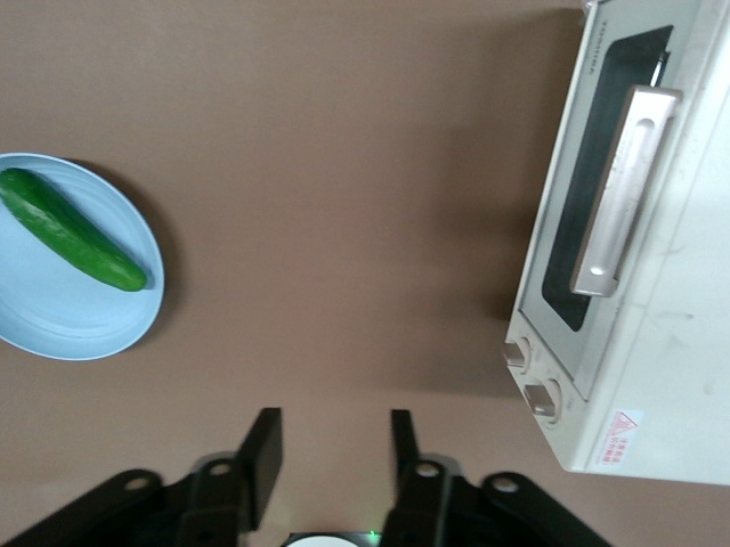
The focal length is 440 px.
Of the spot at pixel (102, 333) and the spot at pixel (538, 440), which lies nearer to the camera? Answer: The spot at pixel (102, 333)
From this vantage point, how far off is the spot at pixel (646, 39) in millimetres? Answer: Approx. 301 mm
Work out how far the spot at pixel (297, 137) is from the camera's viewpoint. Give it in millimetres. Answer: Approx. 436 mm
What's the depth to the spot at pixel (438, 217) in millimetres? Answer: Approx. 469 mm
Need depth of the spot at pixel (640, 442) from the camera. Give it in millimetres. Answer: Approx. 324 mm
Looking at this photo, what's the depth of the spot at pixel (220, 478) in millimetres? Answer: Approx. 102 mm
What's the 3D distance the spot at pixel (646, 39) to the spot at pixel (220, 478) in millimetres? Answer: Approx. 367 mm
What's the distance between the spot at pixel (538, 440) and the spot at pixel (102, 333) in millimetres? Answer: Approx. 558 mm
